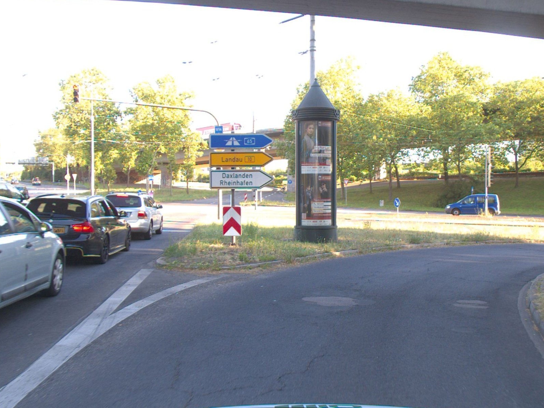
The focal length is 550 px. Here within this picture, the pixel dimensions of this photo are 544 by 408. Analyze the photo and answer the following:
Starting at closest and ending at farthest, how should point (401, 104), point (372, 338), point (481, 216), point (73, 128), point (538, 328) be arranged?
1. point (372, 338)
2. point (538, 328)
3. point (481, 216)
4. point (401, 104)
5. point (73, 128)

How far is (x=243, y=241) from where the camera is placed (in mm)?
16853

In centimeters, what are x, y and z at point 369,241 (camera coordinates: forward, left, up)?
(1911, -341, -126)

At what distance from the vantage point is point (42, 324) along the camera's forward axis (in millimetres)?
6809

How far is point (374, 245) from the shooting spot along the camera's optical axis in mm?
18243

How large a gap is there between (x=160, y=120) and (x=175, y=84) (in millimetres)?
6201

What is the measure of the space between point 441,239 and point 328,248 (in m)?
7.09

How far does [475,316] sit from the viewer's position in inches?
313

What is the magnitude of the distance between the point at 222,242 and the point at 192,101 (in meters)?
67.0

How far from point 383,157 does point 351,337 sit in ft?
184

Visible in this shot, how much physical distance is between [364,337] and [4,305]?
4.18 m

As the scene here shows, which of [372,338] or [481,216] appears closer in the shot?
[372,338]

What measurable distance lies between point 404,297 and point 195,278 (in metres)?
3.95

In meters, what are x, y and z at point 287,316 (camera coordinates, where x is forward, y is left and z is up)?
(7.48, -0.21, -1.46)

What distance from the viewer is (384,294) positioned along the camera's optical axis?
960 cm

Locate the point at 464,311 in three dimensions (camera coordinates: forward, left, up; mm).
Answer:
(8282, -2928, -1563)

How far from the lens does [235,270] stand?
1158 cm

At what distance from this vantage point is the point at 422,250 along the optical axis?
1893 centimetres

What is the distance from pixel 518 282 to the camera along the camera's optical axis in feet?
39.0

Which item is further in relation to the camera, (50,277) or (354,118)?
(354,118)

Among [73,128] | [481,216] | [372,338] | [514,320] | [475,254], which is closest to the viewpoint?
[372,338]

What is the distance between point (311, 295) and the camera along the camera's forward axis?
930 centimetres

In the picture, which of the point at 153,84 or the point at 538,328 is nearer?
the point at 538,328
